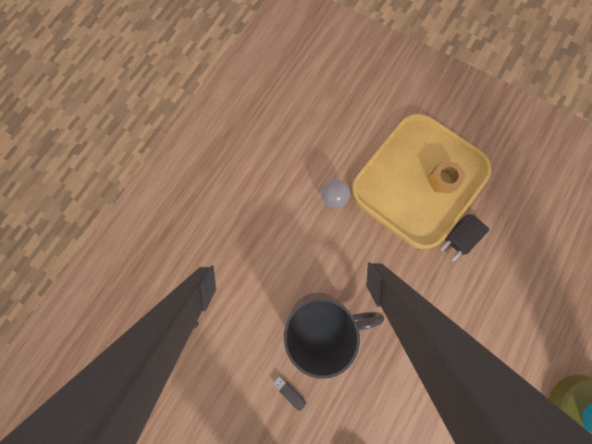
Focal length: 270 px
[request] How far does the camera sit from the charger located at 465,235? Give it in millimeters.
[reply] 362 mm.
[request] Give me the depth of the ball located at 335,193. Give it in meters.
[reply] 0.359 m.
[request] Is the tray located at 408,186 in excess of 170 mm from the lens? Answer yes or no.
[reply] Yes.
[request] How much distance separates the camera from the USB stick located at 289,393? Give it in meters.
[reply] 0.345 m.
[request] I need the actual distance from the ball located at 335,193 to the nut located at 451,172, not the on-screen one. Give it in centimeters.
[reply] 17.3 cm.
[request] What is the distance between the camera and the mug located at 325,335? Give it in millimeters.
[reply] 361 mm.
